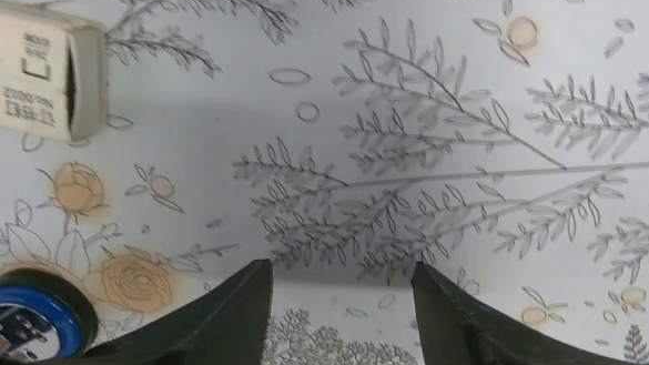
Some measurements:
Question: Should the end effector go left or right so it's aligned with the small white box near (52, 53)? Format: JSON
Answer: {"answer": "left"}

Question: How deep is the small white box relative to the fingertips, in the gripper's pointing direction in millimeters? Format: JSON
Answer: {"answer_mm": 32}

